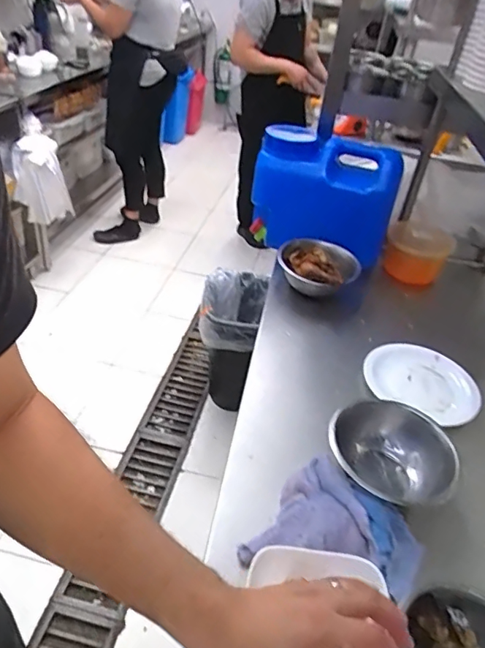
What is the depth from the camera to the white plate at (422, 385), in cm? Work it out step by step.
Edge pixels: (365, 357), (480, 410)
Actual size parallel to the image plane ≈ 21.3 cm
Size in the image = √((480 − 365)² + (410 − 357)²) = 127 px
Focal length ≈ 490 px
Distance = focal length × actual size ÷ size in the image = 490 × 21.3 ÷ 127 = 82.2 cm
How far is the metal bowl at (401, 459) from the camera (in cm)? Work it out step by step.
Edge pixels: (332, 452), (457, 453)
Actual size parallel to the image plane ≈ 16.6 cm
Size in the image = √((457 − 332)² + (453 − 452)²) = 125 px
Distance = focal length × actual size ÷ size in the image = 490 × 16.6 ÷ 125 = 65.1 cm
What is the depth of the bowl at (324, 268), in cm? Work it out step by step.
Edge pixels: (278, 263), (360, 264)
Actual size parallel to the image plane ≈ 17.0 cm
Size in the image = √((360 − 278)² + (264 − 263)²) = 82 px
Distance = focal length × actual size ÷ size in the image = 490 × 17.0 ÷ 82 = 101.6 cm
